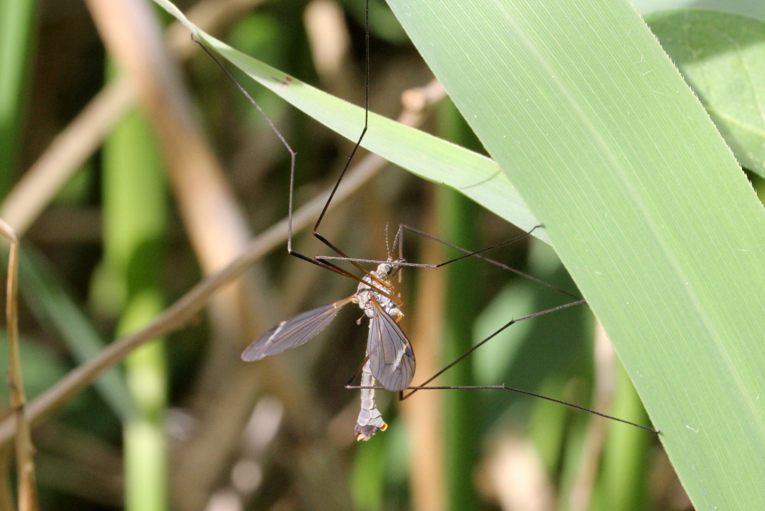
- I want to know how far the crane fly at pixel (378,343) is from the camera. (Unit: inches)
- 3.4 in.
